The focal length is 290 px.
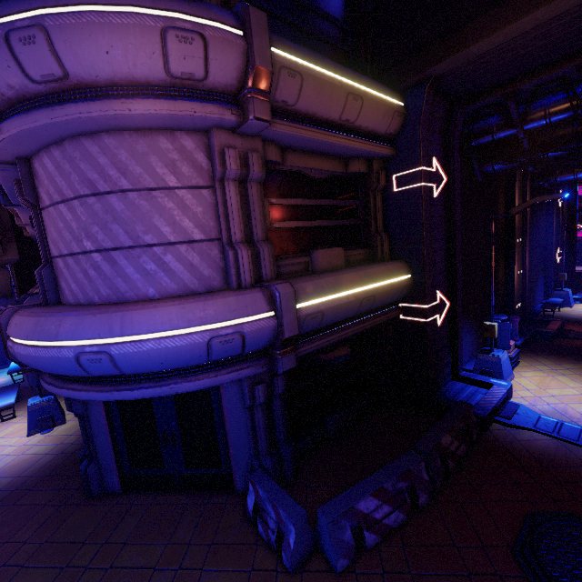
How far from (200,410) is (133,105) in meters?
5.94

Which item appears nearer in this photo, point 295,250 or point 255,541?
point 255,541

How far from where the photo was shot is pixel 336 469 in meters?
7.04

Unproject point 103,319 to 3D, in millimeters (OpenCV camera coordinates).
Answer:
(-3053, 466, 4730)

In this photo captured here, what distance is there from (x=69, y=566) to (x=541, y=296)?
2552 centimetres

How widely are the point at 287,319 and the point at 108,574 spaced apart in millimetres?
5531

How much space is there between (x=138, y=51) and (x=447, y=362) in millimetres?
11248

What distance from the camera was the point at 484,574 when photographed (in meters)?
4.61

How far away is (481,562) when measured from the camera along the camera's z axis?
4773 millimetres

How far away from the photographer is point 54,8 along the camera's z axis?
4.00 meters

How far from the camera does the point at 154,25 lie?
4.15m

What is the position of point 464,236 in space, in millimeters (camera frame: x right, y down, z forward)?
(6474, -2022, 10875)

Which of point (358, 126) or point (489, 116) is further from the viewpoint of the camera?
point (489, 116)

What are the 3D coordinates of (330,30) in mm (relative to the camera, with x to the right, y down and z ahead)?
(1049, -6907, 7715)

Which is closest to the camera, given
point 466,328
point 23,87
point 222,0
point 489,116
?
point 23,87

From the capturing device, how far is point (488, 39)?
608 centimetres

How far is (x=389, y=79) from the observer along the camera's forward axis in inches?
304

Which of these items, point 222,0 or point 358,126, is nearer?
point 222,0

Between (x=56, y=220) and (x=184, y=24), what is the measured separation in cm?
421

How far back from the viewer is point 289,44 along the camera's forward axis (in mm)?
5473

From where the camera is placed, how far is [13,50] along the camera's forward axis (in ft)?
13.5

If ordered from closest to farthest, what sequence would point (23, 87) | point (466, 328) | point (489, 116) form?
1. point (23, 87)
2. point (489, 116)
3. point (466, 328)

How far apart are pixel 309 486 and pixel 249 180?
6848mm
